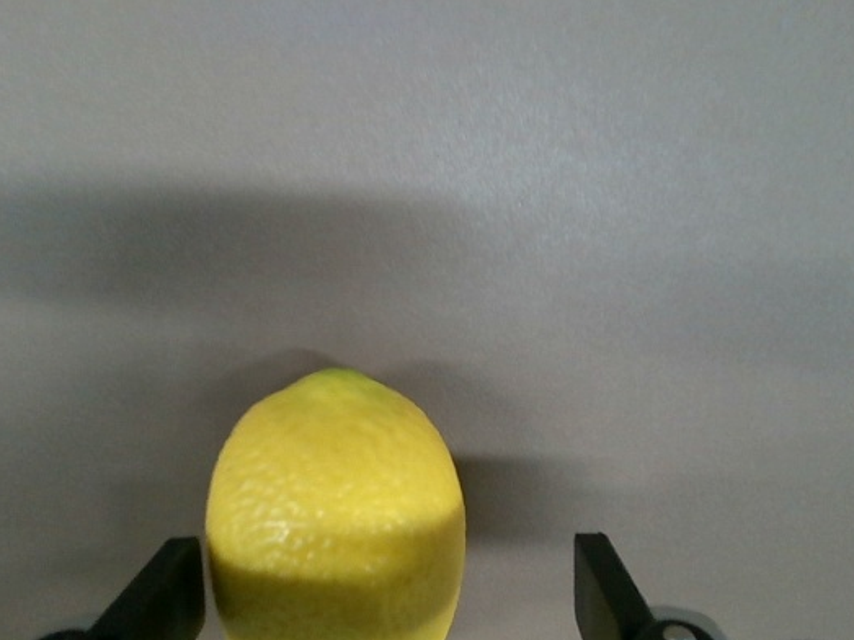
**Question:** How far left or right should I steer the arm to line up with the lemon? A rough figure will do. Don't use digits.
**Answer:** nine millimetres left

